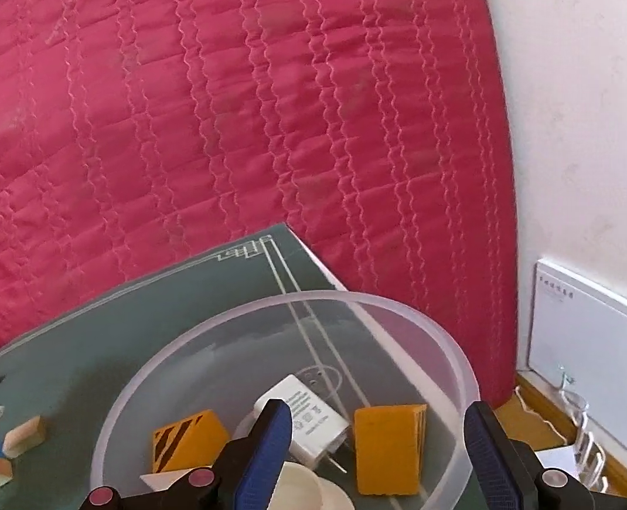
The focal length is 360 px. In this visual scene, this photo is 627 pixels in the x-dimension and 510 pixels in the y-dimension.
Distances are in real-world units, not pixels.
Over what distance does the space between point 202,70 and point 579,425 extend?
1.08m

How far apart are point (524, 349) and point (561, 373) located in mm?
148

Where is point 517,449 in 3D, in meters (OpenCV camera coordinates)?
(0.050, 0.048, 0.070)

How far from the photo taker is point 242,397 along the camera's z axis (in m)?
0.23

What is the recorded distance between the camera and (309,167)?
0.60 metres

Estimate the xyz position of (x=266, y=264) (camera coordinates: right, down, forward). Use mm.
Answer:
(-59, 11, 456)

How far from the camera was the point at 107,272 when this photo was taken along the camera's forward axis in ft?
1.80

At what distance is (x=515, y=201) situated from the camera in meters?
0.72

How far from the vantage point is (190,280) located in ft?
1.57

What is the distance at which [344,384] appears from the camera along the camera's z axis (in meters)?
0.22

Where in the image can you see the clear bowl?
[433, 337]

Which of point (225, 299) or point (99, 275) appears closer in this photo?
point (225, 299)

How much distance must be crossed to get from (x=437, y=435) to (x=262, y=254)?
36.2 cm

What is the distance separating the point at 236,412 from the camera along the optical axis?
22.1 centimetres

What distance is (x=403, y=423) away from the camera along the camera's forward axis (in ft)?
0.49

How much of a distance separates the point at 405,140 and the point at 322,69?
0.20 metres

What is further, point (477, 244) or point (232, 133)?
point (477, 244)
